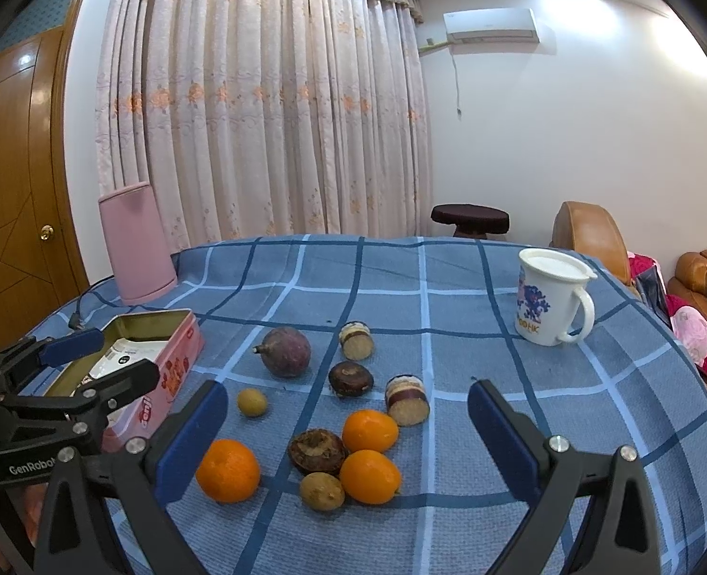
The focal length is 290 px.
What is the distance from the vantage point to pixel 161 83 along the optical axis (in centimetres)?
75.9

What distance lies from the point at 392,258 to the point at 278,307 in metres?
0.20

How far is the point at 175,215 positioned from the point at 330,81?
1.16 metres

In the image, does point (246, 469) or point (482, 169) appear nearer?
point (246, 469)

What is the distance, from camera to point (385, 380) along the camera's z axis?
0.27m

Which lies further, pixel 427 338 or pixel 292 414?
pixel 427 338

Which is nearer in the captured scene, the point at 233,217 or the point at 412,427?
the point at 412,427

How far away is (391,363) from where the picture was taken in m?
0.29

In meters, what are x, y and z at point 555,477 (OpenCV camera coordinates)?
(0.052, 0.047, 0.048)

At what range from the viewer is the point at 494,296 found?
39.3 centimetres

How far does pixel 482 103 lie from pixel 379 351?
8.403ft

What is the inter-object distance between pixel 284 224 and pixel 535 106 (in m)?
2.16

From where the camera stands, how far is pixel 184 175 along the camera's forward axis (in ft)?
3.32

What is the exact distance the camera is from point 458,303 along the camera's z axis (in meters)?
0.39

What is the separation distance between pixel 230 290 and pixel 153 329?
0.17 meters

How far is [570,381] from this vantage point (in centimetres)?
22.8

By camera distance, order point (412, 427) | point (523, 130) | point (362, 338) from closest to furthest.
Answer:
point (412, 427), point (362, 338), point (523, 130)

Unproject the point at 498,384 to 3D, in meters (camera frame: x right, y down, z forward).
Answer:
(0.141, 0.092, 0.244)

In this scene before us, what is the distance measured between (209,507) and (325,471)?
0.09m

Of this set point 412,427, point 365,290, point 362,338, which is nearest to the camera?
point 412,427

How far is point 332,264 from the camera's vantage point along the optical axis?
19.11 inches

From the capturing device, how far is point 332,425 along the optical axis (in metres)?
0.22

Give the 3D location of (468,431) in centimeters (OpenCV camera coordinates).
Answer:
(9.3, 11.4, 19.9)
